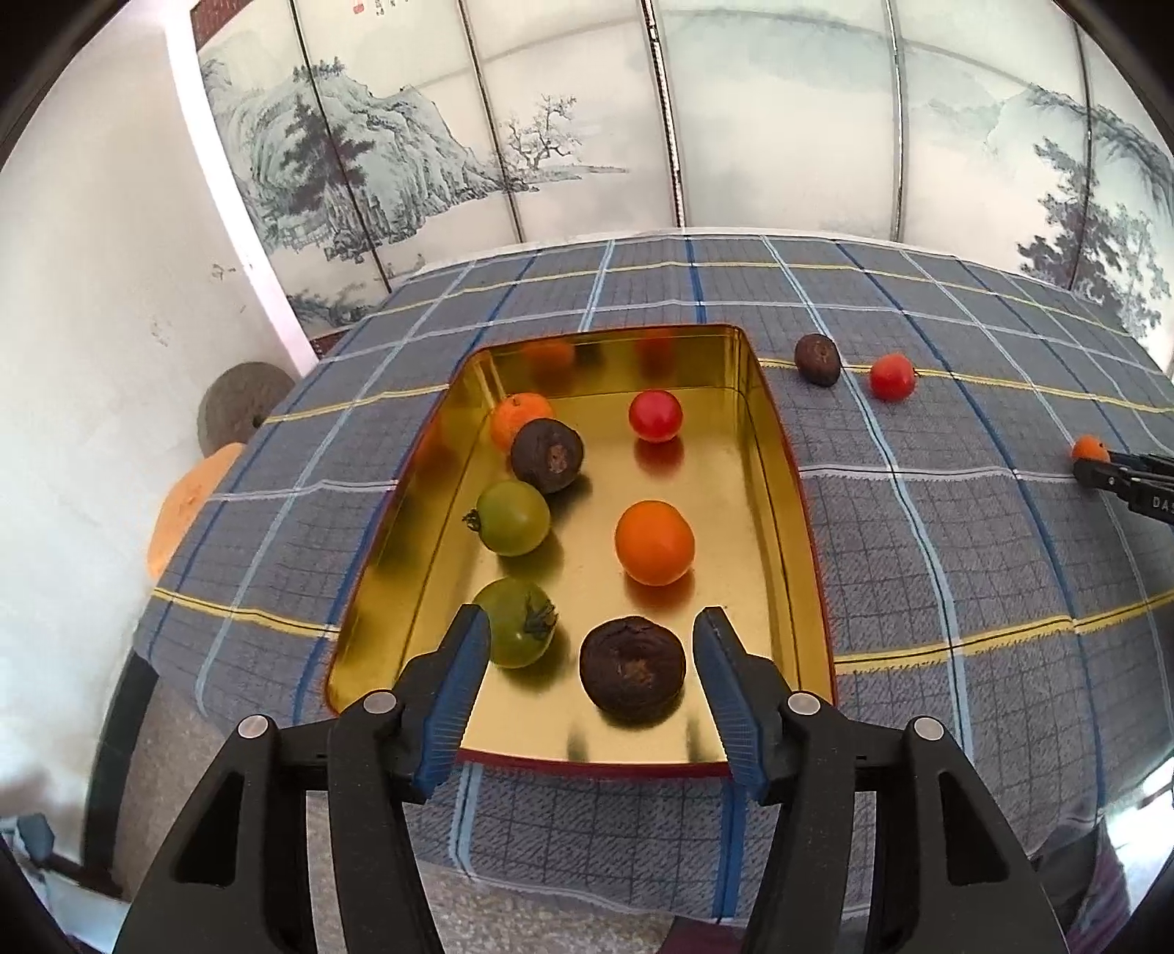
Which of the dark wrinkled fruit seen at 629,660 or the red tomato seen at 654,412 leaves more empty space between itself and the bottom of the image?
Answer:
the red tomato
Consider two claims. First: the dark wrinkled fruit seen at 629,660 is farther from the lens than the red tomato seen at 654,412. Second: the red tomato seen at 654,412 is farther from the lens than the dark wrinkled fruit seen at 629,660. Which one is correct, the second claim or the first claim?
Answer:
the second claim
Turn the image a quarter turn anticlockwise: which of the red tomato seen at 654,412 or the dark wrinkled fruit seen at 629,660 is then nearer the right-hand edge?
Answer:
the dark wrinkled fruit
